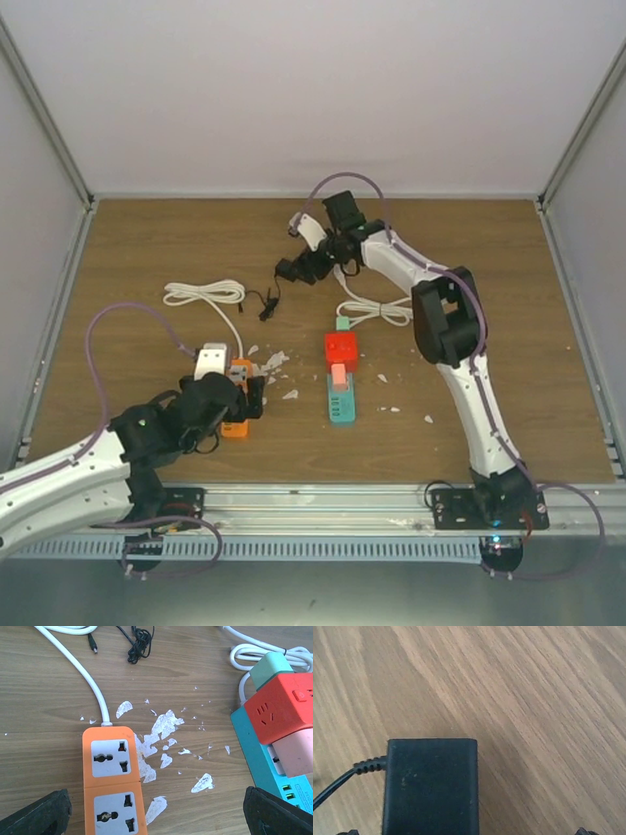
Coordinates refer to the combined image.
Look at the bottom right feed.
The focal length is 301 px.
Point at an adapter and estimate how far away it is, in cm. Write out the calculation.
Position in the image: (431, 806)
Endpoints: (382, 827), (479, 827)
Size in pixels = 479 − 382 = 97 px
Actual size ≈ 3.3 cm
Distance from the camera = focal length × actual size / size in pixels = 301 × 3.3 / 97 = 10.2 cm
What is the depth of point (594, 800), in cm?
12.5
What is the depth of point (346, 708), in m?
0.15
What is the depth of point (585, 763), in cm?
13.0
